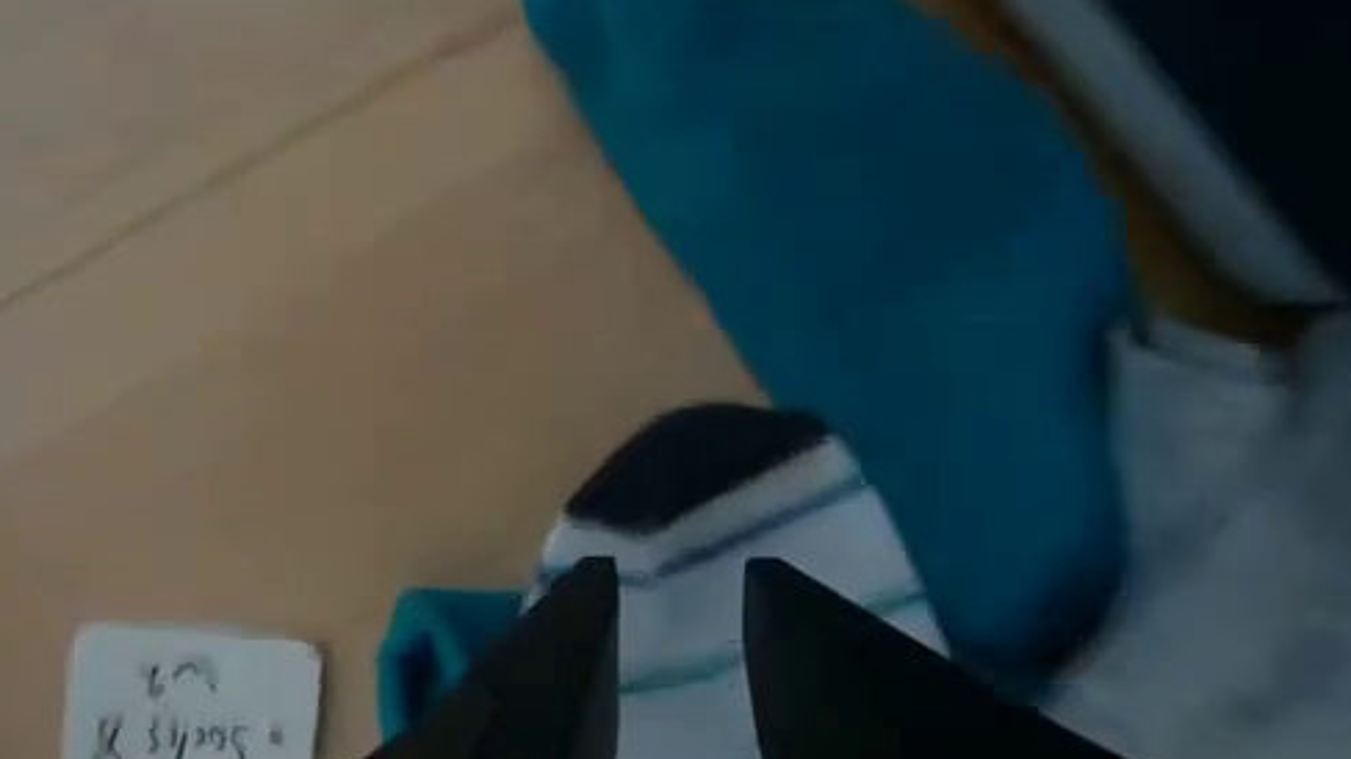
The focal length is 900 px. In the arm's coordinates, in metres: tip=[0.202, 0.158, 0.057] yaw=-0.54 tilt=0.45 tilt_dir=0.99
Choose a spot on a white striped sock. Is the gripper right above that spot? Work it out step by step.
White striped sock: at (676, 735)
Where the gripper would land: (658, 577)
Gap right in the picture ≈ 0.003 m
Gap up in the picture ≈ -0.027 m
Picture right, in the arm's axes = (cos(yaw), sin(yaw)) = (cos(-0.54), sin(-0.54)) = (0.858, -0.514)
Picture up, in the arm's axes = (-sin(yaw), cos(yaw)) = (0.514, 0.858)
Move = gap right * picture right + gap up * picture up = 0.003 * (0.858, -0.514) + (-0.027) * (0.514, 0.858) = (-0.011, -0.025) m
Goal = tip + move = (0.202, 0.158) + (-0.011, -0.025) = (0.191, 0.133) m
Distance to move = sqrt((-0.011)^2 + (-0.025)^2) = 0.027 m
Lined up (within 0.02 m)? 0.027 >= 0.02, so no
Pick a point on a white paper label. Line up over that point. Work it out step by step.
White paper label: at (197, 707)
Where the gripper would land: (658, 577)
Gap right in the picture ≈ -0.082 m
Gap up in the picture ≈ -0.025 m
Picture right, in the arm's axes = (cos(yaw), sin(yaw)) = (cos(-0.54), sin(-0.54)) = (0.858, -0.514)
Picture up, in the arm's axes = (-sin(yaw), cos(yaw)) = (0.514, 0.858)
Move = gap right * picture right + gap up * picture up = -0.082 * (0.858, -0.514) + (-0.025) * (0.514, 0.858) = (-0.083, 0.021) m
Goal = tip + move = (0.202, 0.158) + (-0.083, 0.021) = (0.119, 0.179) m
Distance to move = sqrt((-0.083)^2 + 0.021^2) = 0.086 m
Lined up to begin with (within 0.02 m)? 0.086 >= 0.02, so no
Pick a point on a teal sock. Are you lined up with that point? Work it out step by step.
Teal sock: at (873, 236)
Where the gripper would land: (658, 577)
Gap right in the picture ≈ 0.040 m
Gap up in the picture ≈ 0.060 m
Picture right, in the arm's axes = (cos(yaw), sin(yaw)) = (cos(-0.54), sin(-0.54)) = (0.858, -0.514)
Picture up, in the arm's axes = (-sin(yaw), cos(yaw)) = (0.514, 0.858)
Move = gap right * picture right + gap up * picture up = 0.040 * (0.858, -0.514) + 0.060 * (0.514, 0.858) = (0.065, 0.031) m
Goal = tip + move = (0.202, 0.158) + (0.065, 0.031) = (0.267, 0.189) m
Distance to move = sqrt(0.065^2 + 0.031^2) = 0.072 m
Lined up (within 0.02 m)? 0.072 >= 0.02, so no
